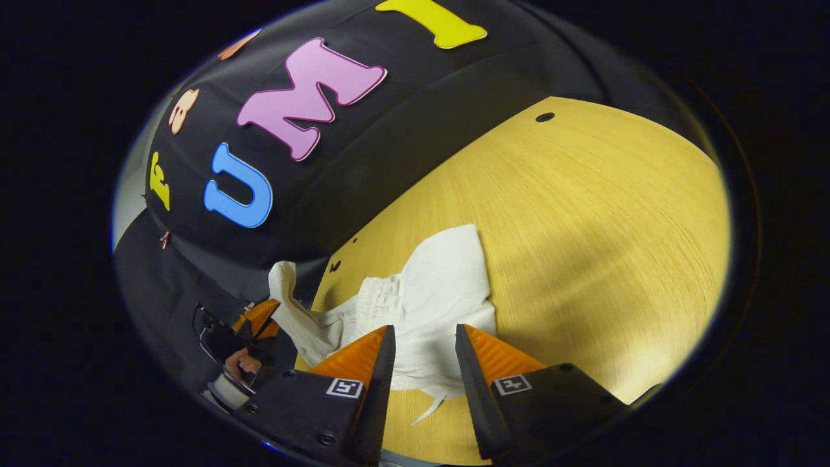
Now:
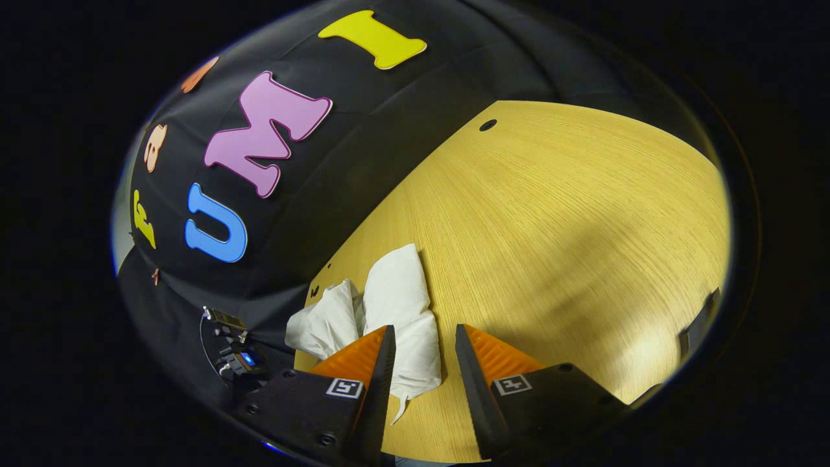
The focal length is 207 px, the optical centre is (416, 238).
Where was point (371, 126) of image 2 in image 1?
[425, 100]
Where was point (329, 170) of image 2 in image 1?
[373, 140]
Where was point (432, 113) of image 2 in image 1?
[487, 97]
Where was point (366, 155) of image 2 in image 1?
[415, 129]
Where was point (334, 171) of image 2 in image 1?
[378, 141]
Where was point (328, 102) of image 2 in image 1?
[382, 71]
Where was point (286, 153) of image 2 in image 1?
[330, 117]
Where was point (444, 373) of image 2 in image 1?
hidden
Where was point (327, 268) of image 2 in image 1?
[352, 243]
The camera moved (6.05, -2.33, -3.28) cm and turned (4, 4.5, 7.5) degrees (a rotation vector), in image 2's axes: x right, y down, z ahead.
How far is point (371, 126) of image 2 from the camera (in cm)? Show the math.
Same point in image 1: (425, 100)
Lens distortion: too large to triangulate
Depth by eye ≈ 48.5 cm
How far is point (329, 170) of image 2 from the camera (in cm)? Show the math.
Same point in image 1: (373, 140)
Lens distortion: too large to triangulate
Depth by eye ≈ 53.0 cm
